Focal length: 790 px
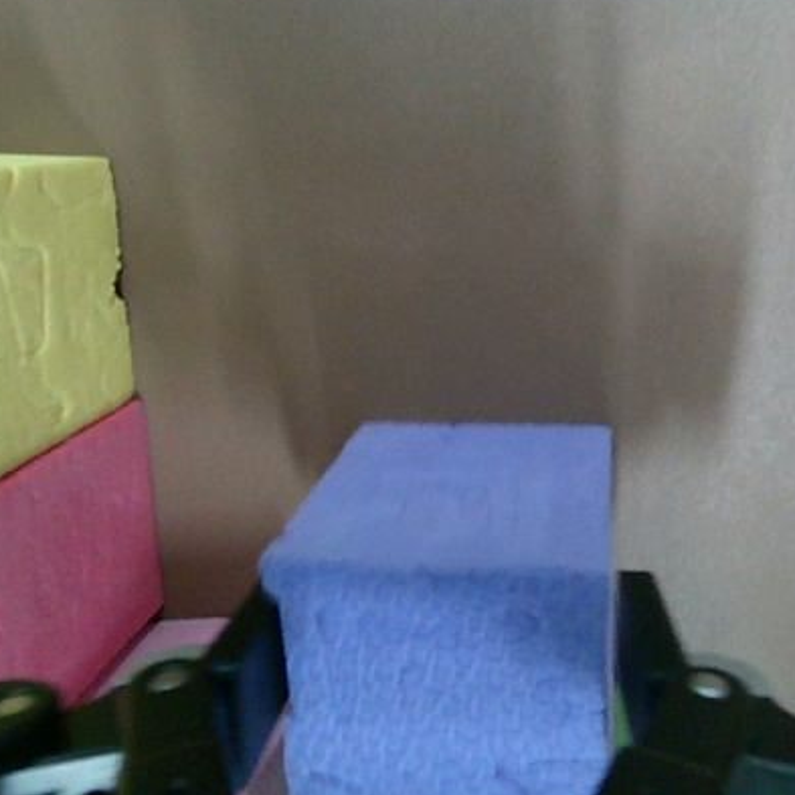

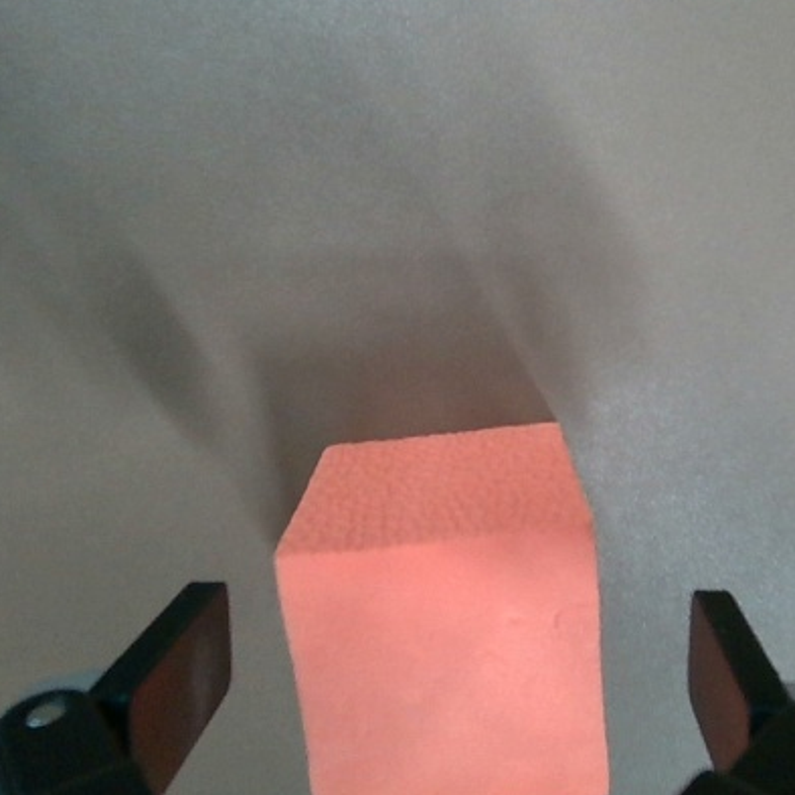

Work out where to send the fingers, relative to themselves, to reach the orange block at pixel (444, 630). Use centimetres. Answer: 0.2 cm left, 0.8 cm up and 1.7 cm back
